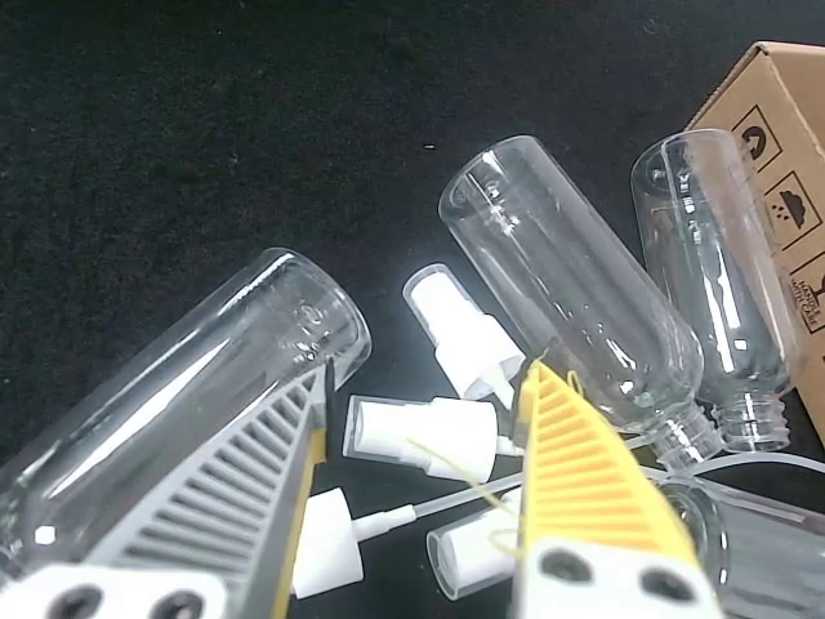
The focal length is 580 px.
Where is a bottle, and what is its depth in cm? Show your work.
Pixel: (585, 308)
Opposite edges: (467, 165), (704, 460)
Size in pixels = sqrt((704 - 467)**2 + (460 - 165)**2) = 378 px
Actual size ~ 11.4 cm
Depth = focal length * actual size / size in pixels = 580 * 11.4 / 378 = 17.5 cm
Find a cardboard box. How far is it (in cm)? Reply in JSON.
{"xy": [768, 102], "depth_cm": 21.5}
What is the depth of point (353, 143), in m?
0.24
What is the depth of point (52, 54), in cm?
23.4
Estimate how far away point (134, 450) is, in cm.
15.0
